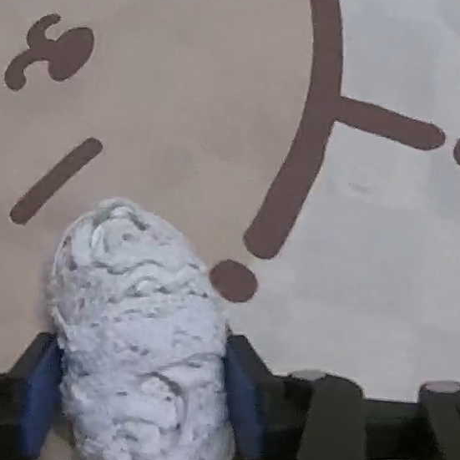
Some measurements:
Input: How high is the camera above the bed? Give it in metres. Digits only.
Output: 0.175
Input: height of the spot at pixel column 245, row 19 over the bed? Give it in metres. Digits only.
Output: 0.000
